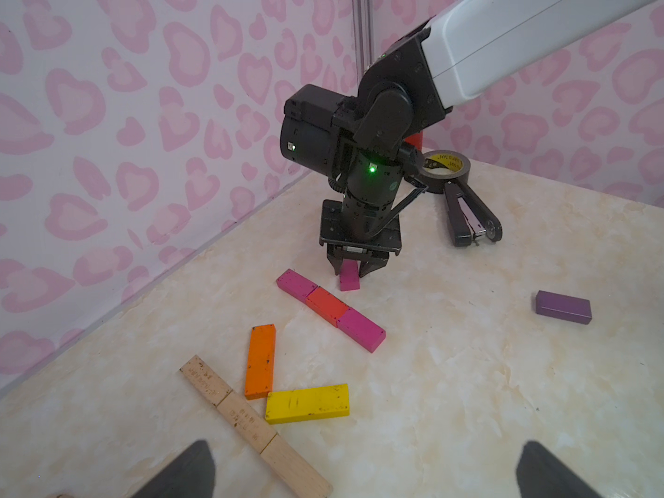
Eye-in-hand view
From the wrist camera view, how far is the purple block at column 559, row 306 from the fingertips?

Around 15.3 inches, I'd say.

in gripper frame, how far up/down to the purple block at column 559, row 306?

The up/down offset of the purple block at column 559, row 306 from the tool axis, in the gripper's frame, is 4.8 inches down.

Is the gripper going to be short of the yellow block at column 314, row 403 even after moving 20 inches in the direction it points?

no

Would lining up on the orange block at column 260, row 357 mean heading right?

no

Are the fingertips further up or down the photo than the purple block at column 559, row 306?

In the photo, the fingertips appear further down.

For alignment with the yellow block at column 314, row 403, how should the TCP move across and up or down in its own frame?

Go 2.2 inches to the left and 7.1 inches down.

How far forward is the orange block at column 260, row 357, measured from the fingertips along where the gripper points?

The orange block at column 260, row 357 is 9.5 inches ahead.

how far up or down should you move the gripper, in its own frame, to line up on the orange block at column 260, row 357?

For the arm to point straight at the orange block at column 260, row 357, its up/down shift in the gripper frame is 6.5 inches down.

